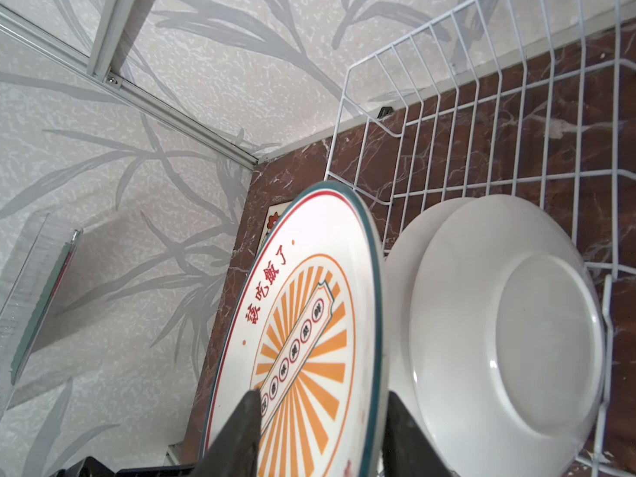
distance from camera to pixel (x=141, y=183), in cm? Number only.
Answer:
69.2
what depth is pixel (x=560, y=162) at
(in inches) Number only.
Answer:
12.3
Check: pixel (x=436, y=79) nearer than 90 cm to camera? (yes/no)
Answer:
yes
